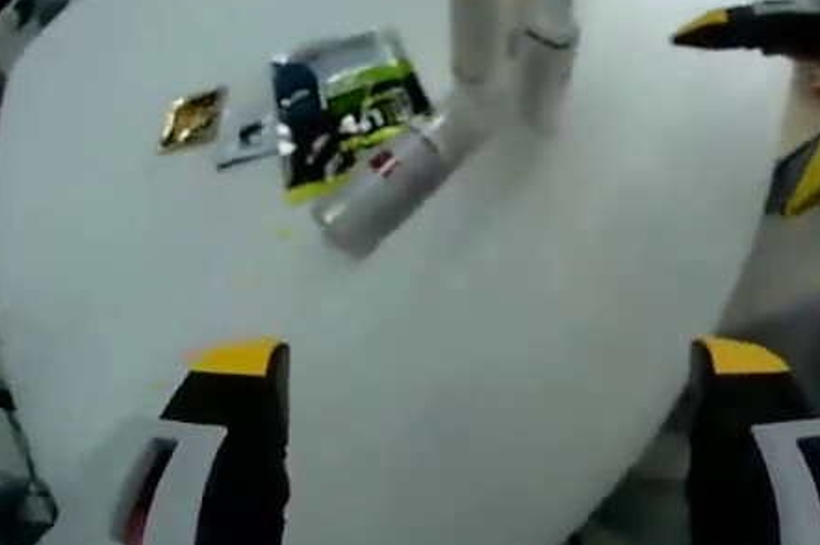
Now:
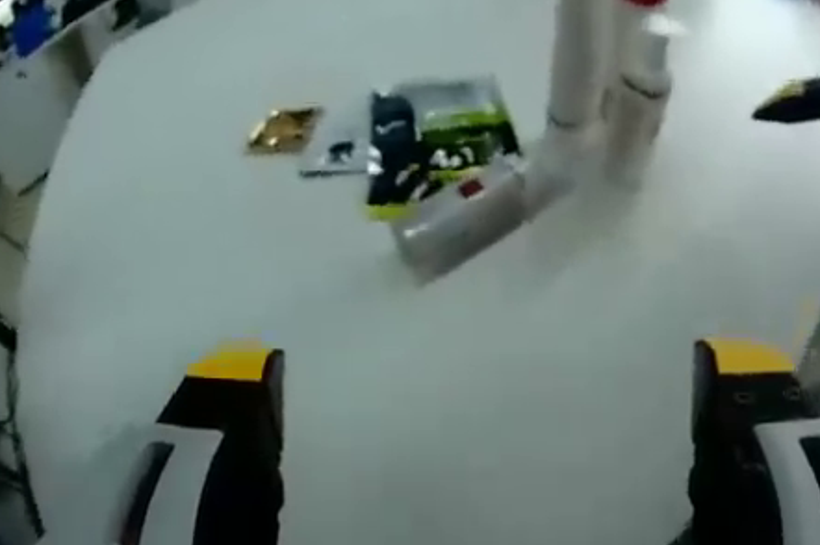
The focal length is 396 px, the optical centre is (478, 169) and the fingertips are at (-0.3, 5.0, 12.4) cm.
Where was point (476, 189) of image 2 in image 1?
[388, 160]
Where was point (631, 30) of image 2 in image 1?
out of view
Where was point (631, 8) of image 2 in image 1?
out of view
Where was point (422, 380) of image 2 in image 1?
[372, 359]
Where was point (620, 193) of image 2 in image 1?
[537, 139]
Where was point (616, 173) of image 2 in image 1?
[531, 118]
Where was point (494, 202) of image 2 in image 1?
[407, 173]
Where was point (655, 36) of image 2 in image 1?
out of view
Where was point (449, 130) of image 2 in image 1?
[355, 92]
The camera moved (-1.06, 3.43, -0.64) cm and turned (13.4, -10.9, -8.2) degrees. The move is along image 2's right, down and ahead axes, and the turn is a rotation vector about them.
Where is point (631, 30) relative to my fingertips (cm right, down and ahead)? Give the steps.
Same point in image 1: out of view, so can't triangulate
Estimated depth ≈ 24.7 cm
Right of the camera ≈ 10.6 cm
Down from the camera ≈ -9.6 cm
From the fingertips = (right, down, depth) - fingertips = (10.6, -9.6, 24.7) - (-0.3, 5.0, 12.4) = (10.9, -14.6, 12.3) cm
Between the fingers? no
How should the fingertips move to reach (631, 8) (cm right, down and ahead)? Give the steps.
Same point in image 1: out of view, so can't triangulate
Estimated depth ≈ 23.7 cm
Right of the camera ≈ 10.3 cm
Down from the camera ≈ -10.8 cm
From the fingertips = (right, down, depth) - fingertips = (10.3, -10.8, 23.7) - (-0.3, 5.0, 12.4) = (10.6, -15.8, 11.3) cm
Between the fingers? no
